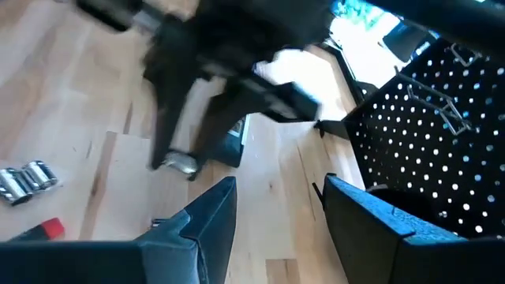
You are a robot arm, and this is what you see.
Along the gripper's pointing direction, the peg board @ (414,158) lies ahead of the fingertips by 23 centimetres.
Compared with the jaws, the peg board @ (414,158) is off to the right.
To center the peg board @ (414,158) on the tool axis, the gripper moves 21 centimetres to the right and 9 centimetres down.
